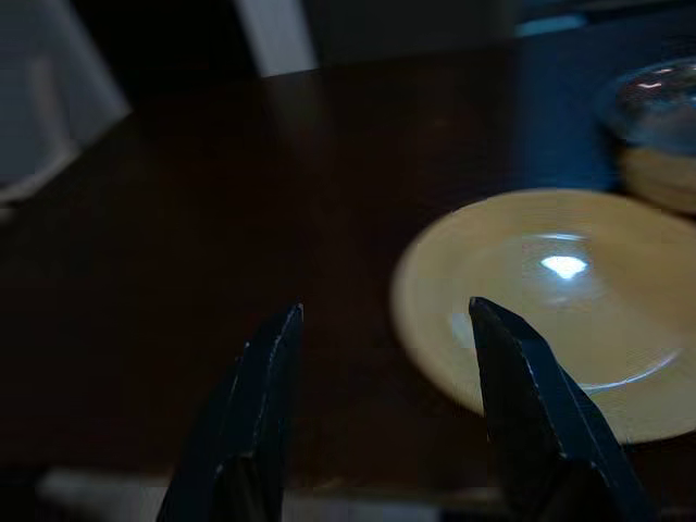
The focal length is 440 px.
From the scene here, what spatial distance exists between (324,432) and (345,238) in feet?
0.546

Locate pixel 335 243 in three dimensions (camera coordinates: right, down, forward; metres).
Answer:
(-0.014, -0.012, 0.363)

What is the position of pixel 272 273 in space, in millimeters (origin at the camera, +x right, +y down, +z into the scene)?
(-65, 13, 353)

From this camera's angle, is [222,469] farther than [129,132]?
No

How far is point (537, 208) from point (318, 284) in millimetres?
173

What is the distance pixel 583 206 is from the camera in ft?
1.025

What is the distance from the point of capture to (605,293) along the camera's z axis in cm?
26.9

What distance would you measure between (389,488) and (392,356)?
0.244ft

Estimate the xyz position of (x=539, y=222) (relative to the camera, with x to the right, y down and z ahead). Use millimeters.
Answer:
(136, -26, 319)

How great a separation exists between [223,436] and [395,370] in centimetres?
20.0

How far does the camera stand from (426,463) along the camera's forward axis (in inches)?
8.63

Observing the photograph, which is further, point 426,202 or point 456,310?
point 426,202

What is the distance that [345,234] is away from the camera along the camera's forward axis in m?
0.369

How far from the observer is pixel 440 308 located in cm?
28.7

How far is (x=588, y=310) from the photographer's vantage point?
26.4cm

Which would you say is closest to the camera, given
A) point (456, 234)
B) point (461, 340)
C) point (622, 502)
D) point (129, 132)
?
point (622, 502)

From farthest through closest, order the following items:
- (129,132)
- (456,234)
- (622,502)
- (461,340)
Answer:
1. (129,132)
2. (456,234)
3. (461,340)
4. (622,502)

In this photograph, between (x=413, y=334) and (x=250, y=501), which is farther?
(x=413, y=334)

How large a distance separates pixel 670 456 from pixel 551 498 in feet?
0.608

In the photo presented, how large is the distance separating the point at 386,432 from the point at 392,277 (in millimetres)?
113

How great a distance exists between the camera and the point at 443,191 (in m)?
0.385

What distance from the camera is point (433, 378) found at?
248 mm

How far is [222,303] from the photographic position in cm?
33.9
